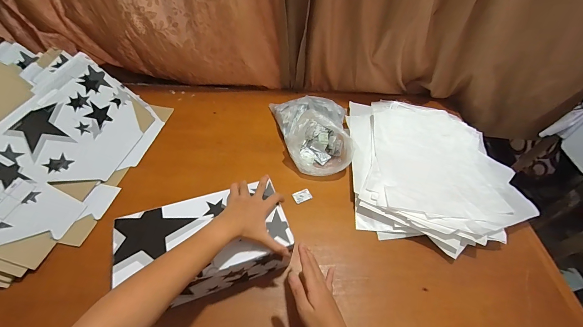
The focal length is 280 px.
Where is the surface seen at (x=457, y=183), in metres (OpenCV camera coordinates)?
(0.405, 0.049, 0.671)

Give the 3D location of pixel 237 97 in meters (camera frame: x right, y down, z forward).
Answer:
(-0.165, -0.201, 0.843)

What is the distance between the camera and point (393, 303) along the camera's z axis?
518 mm

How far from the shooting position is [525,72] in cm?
75.1

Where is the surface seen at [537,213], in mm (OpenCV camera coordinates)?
(547, 111, 612)

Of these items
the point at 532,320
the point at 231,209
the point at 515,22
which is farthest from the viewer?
the point at 515,22

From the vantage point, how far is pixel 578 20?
0.637m

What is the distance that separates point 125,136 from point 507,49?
0.995 metres

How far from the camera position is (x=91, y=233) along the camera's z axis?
551 mm

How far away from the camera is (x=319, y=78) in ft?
2.880

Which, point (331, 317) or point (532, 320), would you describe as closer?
point (331, 317)

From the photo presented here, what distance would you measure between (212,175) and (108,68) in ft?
1.922

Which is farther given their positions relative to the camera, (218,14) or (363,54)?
(363,54)

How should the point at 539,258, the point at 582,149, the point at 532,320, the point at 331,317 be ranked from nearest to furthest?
the point at 331,317
the point at 532,320
the point at 539,258
the point at 582,149

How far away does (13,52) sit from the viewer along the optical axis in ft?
1.947

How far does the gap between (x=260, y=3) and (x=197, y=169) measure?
43.7 cm

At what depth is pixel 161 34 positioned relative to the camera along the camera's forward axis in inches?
27.73

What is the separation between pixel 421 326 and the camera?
496mm

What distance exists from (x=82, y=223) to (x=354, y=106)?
0.733 metres

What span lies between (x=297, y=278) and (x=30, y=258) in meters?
0.485

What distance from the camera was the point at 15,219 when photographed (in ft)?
1.619

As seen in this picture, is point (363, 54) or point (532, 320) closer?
point (532, 320)

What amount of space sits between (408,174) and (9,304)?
81.9cm
